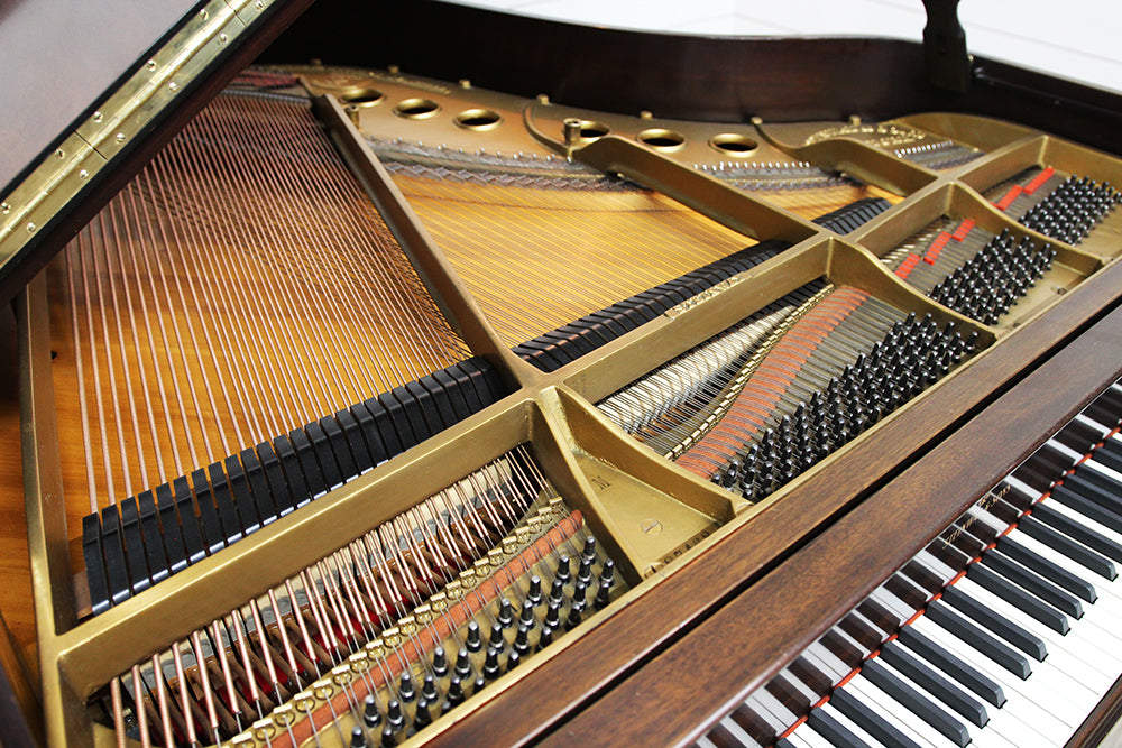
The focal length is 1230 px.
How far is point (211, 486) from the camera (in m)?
0.815
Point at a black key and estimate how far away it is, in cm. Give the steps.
Location: (935, 684)
Endpoints: (884, 647), (987, 721)
Span in pixels = sqrt((987 - 884)^2 + (721 - 647)^2) = 127 px
Real span: about 8.5 cm
Depth = focal length * real span / span in pixels = 1230 * 8.5 / 127 = 82.3 cm
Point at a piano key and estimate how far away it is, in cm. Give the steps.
Location: (1013, 688)
Endpoints: (917, 620), (1072, 730)
Span in pixels = sqrt((1072 - 917)^2 + (730 - 620)^2) = 190 px
Real span: about 12.8 cm
Depth = focal length * real span / span in pixels = 1230 * 12.8 / 190 = 82.9 cm
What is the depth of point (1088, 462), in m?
1.003
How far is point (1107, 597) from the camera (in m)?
0.905
